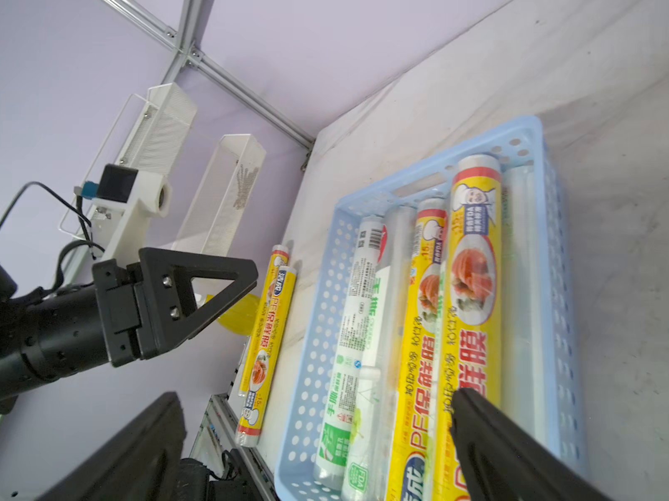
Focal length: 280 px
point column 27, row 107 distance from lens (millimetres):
506
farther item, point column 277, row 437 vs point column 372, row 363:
point column 277, row 437
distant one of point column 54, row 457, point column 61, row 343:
point column 54, row 457
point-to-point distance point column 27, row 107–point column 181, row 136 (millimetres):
292
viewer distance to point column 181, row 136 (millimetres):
571
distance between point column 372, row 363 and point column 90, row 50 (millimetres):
814
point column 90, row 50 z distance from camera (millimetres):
565
